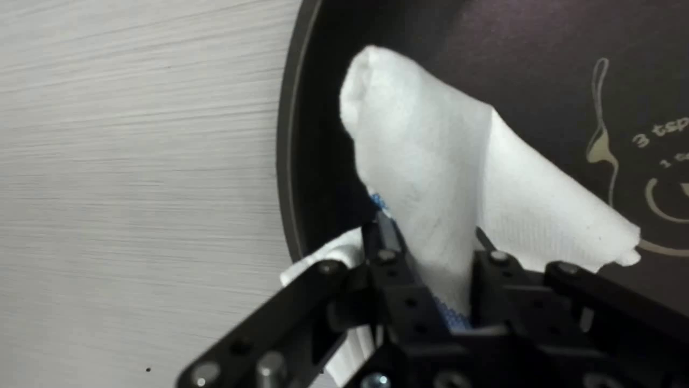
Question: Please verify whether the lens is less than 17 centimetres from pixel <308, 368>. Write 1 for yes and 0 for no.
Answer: 1

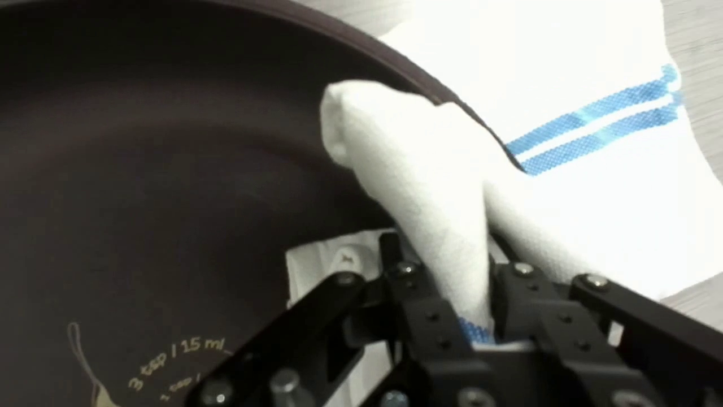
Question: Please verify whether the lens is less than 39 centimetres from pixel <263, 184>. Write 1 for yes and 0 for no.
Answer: 1

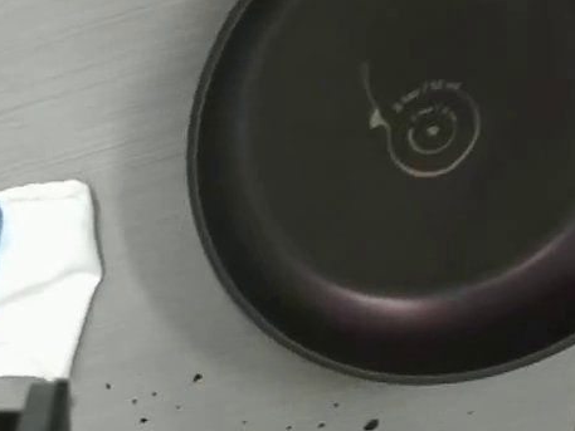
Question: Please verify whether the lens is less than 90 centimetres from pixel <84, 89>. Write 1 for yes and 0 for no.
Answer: 1

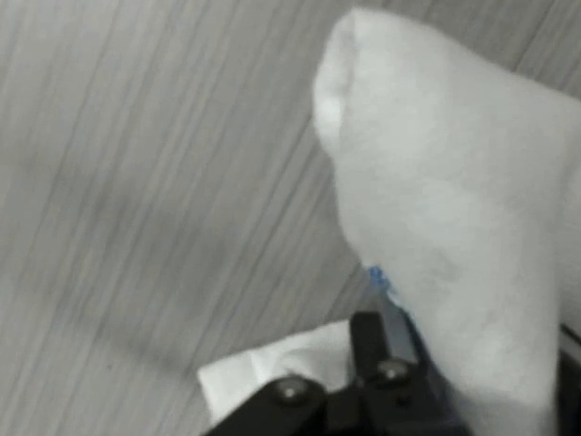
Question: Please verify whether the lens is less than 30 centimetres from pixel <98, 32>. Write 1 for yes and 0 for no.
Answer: 1

